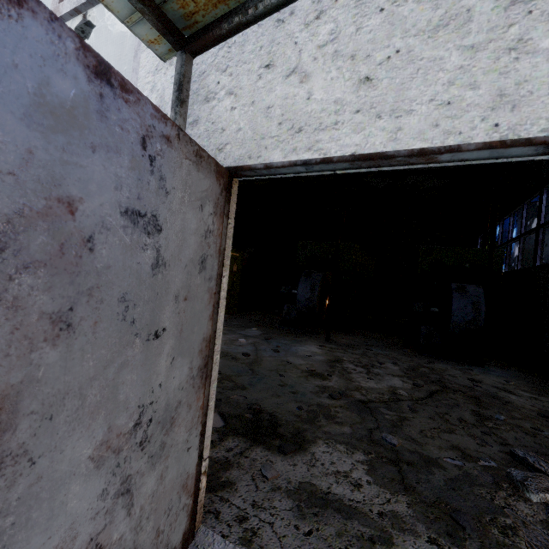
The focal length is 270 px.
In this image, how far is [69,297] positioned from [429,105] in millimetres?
1456

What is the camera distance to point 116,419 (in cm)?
94

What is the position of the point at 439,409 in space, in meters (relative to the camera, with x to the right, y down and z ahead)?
(2.32, 1.90, 3.85)

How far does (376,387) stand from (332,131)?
4255mm

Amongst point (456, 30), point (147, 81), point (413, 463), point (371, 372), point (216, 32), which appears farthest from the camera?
point (371, 372)

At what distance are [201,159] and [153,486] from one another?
1457mm

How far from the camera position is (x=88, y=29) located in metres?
6.45

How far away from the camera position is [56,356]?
0.73 m

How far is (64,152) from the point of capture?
2.28 ft

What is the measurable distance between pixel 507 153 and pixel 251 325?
26.3ft

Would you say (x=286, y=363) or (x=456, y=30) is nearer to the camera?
(x=456, y=30)

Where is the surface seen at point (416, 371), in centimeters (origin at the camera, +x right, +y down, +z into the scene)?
(286, 196, 554)

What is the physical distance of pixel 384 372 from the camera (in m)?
5.26

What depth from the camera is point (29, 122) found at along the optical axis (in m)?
0.62

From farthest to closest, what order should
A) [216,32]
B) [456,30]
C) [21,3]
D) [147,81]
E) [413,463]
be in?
1. [413,463]
2. [147,81]
3. [216,32]
4. [456,30]
5. [21,3]

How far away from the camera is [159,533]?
49.3 inches

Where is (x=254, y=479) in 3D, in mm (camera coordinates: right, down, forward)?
(-160, 1622, 2176)

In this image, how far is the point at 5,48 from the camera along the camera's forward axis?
1.85 ft

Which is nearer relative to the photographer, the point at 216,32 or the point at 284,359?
the point at 216,32

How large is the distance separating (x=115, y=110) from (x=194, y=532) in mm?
2181

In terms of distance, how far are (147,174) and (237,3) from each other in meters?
1.17

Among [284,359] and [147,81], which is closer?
[147,81]

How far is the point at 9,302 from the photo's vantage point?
0.61 m
